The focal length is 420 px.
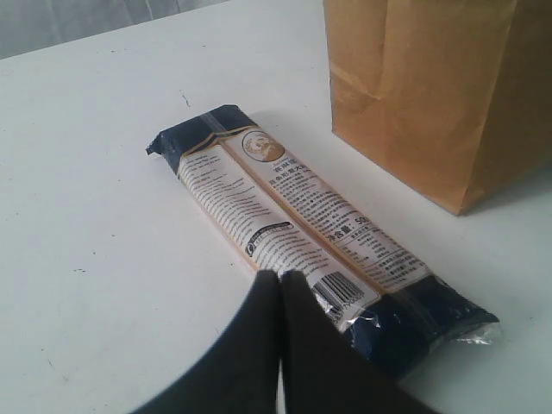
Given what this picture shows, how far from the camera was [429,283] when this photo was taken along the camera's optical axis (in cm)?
23.0

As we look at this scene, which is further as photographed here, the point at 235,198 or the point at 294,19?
the point at 294,19

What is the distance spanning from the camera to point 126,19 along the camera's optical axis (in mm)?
719

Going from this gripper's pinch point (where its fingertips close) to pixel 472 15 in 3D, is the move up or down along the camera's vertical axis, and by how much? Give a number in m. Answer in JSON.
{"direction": "up", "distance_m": 0.120}

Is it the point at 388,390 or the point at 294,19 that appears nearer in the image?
the point at 388,390

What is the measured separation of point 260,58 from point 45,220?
1.016 ft

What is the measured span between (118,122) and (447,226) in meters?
0.34

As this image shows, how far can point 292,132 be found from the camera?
1.323ft

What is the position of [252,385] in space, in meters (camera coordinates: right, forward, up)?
(-0.003, 0.066, -0.031)

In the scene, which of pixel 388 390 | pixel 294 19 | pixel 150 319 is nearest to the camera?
pixel 388 390

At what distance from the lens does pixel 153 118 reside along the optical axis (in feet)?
1.47

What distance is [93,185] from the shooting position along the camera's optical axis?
374mm

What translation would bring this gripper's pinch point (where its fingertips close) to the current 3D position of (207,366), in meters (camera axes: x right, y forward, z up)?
(-0.013, -0.048, 0.002)

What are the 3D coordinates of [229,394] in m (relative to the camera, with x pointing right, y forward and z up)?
(-0.007, 0.063, -0.030)

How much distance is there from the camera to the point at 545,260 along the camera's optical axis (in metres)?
0.27

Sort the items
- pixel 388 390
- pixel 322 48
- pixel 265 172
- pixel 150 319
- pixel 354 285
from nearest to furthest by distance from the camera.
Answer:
1. pixel 388 390
2. pixel 354 285
3. pixel 150 319
4. pixel 265 172
5. pixel 322 48

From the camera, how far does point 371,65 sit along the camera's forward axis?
301mm

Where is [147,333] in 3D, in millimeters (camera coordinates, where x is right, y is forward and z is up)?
(-77, 262, -89)

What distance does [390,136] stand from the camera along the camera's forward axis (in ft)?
1.06

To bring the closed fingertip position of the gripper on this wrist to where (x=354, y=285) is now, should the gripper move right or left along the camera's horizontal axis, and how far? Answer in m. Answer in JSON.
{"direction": "right", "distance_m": 0.042}

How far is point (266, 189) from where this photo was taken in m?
0.31

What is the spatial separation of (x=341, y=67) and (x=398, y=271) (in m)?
0.17

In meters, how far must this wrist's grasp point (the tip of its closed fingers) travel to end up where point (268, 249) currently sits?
0.15

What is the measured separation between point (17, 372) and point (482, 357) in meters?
0.26

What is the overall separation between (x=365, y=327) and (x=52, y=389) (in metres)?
0.18

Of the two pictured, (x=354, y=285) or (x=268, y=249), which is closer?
(x=354, y=285)

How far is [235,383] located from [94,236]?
0.962 feet
